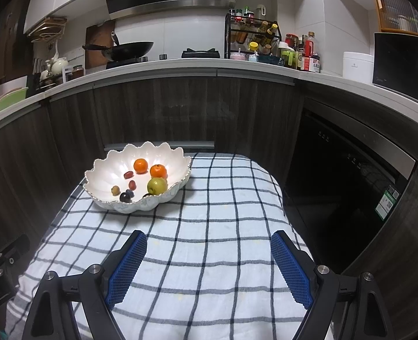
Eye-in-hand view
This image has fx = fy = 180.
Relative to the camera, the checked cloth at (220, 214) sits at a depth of 38.1 centimeters.
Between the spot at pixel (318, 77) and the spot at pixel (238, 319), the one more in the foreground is the spot at pixel (238, 319).
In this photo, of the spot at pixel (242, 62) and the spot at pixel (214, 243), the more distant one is the spot at pixel (242, 62).
